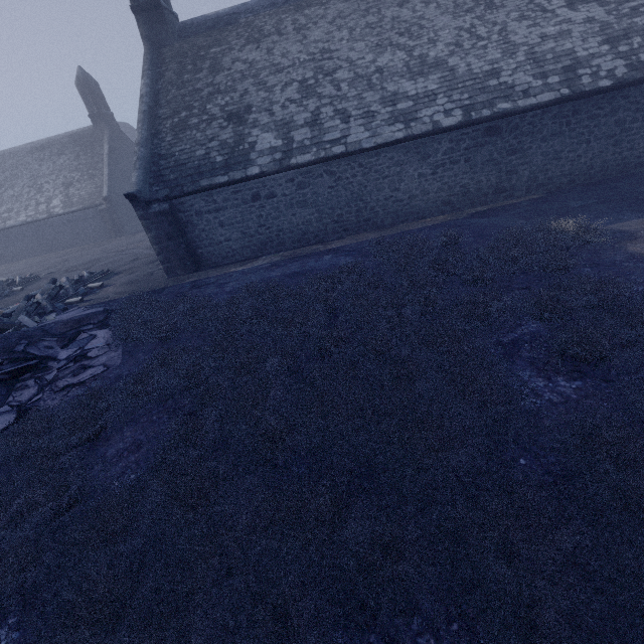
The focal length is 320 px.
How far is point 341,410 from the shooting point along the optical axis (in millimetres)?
4078

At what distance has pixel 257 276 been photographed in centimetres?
1068

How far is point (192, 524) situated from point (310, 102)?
13215 mm

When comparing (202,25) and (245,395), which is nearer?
(245,395)

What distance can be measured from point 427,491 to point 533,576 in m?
0.91

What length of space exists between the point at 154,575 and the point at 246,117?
44.4 feet

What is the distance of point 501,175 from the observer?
11461mm

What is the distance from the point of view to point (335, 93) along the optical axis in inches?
460

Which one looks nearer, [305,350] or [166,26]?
[305,350]

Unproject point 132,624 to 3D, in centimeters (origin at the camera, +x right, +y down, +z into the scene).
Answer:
(-163, 259, 276)

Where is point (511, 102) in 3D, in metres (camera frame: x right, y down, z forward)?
(6.15, -7.13, 10.45)

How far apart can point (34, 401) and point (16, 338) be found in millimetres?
3137

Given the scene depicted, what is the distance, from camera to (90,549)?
10.6 ft

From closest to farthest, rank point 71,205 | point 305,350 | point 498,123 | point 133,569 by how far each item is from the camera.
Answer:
1. point 133,569
2. point 305,350
3. point 498,123
4. point 71,205

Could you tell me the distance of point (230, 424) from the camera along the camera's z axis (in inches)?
172

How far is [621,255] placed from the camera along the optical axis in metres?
6.69

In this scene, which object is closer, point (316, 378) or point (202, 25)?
point (316, 378)

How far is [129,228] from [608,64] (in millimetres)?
31946

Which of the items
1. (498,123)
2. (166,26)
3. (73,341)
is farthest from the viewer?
(166,26)

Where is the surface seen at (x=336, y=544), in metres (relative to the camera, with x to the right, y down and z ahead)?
(0.13, 2.03, 2.94)

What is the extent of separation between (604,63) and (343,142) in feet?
28.3

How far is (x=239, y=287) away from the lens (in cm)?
929

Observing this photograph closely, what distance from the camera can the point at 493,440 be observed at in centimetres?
355
